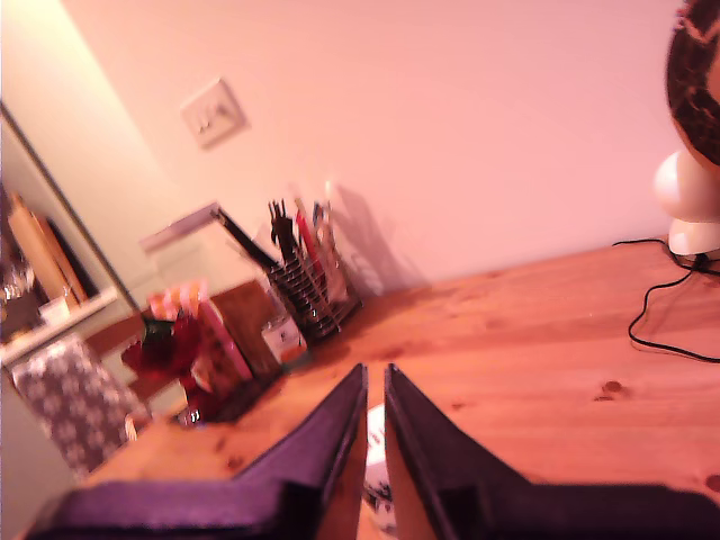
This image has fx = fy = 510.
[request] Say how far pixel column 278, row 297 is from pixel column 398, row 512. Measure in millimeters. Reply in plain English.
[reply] I get 783 mm.
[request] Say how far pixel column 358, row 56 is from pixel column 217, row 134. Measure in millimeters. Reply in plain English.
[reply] I get 341 mm.
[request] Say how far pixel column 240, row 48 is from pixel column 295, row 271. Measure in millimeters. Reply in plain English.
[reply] I get 380 mm.
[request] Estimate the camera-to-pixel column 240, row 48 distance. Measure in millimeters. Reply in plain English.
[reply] About 851 mm.
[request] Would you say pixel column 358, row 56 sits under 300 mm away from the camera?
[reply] no
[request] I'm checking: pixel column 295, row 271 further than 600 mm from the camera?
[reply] yes
